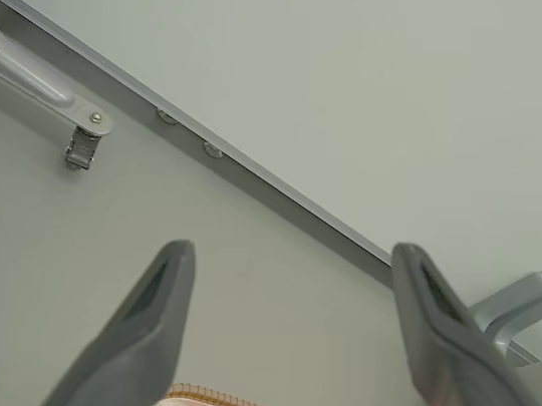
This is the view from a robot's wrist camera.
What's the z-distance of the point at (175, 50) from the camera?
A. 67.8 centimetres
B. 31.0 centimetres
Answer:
A
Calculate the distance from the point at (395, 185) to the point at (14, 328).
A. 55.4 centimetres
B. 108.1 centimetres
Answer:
A
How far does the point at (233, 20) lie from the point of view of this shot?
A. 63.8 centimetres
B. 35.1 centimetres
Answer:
A
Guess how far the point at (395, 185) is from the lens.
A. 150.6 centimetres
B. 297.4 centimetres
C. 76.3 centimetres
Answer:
C
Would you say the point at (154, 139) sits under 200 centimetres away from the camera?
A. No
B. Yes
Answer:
B
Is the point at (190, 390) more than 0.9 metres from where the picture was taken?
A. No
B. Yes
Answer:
A
